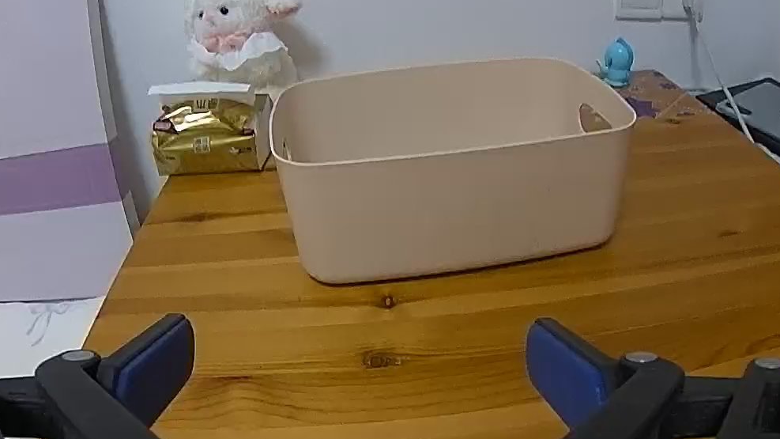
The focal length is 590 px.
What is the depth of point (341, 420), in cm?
34.6
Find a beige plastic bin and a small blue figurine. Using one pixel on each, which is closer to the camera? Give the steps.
Beige plastic bin: at (453, 173), depth ≈ 40.2 cm
Small blue figurine: at (619, 60), depth ≈ 78.9 cm
Comparison: 40.2 < 78.9
Closer to the camera: beige plastic bin
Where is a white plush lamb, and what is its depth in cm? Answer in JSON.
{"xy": [239, 35], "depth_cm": 71.8}
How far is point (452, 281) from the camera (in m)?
0.458
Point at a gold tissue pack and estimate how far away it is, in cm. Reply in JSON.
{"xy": [208, 141], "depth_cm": 65.5}
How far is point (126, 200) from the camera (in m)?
0.827
